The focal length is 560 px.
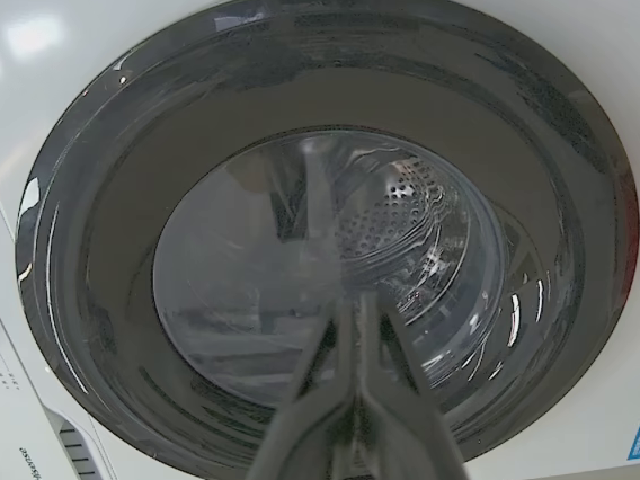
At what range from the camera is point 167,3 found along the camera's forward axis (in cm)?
35.7

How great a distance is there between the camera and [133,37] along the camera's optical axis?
36.8 centimetres

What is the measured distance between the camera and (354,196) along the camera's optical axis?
470mm

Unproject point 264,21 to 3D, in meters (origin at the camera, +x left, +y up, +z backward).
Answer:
(0.033, 0.131, -0.326)

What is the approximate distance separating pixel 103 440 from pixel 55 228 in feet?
0.959

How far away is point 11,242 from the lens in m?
0.456

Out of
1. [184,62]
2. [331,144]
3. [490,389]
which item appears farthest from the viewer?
[490,389]

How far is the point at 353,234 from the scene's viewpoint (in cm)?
49.0

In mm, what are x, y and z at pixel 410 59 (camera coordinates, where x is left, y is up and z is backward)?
(-58, 115, -341)

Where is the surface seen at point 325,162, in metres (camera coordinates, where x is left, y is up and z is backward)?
(-0.005, 0.064, -0.451)

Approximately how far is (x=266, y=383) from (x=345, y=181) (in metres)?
0.224

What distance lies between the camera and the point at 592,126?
0.367m

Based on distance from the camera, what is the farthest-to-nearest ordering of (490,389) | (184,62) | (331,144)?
(490,389) → (331,144) → (184,62)

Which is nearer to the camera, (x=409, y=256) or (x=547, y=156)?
(x=547, y=156)

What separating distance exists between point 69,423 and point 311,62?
45.6 centimetres

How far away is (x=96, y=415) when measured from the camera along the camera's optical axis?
51.0 cm

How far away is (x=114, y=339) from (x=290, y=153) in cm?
21.4

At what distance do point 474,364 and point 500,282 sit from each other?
0.310 ft

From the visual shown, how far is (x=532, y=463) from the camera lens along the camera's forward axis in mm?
629

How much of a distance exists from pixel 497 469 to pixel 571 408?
11.7cm

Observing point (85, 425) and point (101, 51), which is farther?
point (85, 425)

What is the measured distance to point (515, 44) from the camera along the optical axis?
0.335 m

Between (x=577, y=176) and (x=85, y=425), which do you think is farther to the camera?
(x=85, y=425)
